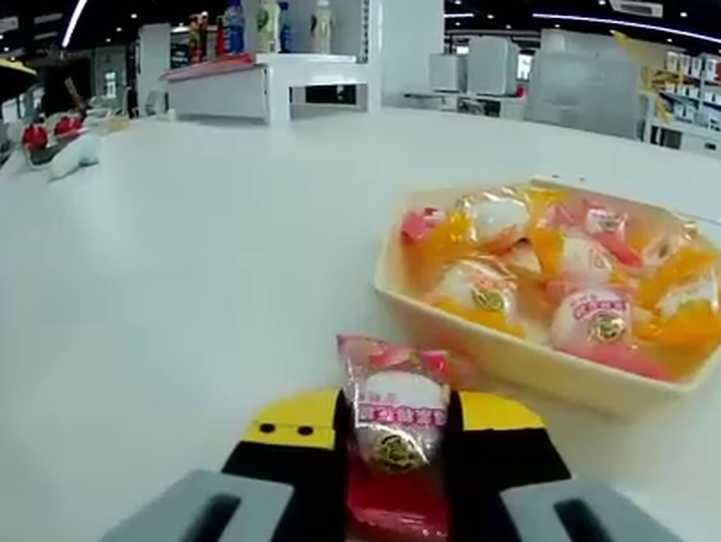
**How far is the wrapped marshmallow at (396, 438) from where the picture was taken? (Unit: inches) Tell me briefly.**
The camera sees the wrapped marshmallow at (396, 438) at a depth of 3.7 in.

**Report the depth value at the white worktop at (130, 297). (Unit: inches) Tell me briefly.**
The white worktop at (130, 297) appears at a camera distance of 7.5 in.

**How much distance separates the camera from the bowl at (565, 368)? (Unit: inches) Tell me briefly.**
From the lens, the bowl at (565, 368) is about 3.9 in away.

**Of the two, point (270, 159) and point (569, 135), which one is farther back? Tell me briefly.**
Of point (270, 159) and point (569, 135), the one with the larger depth is point (569, 135).

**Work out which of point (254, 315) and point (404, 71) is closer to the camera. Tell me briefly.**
Of point (254, 315) and point (404, 71), the lower depth value goes to point (254, 315).

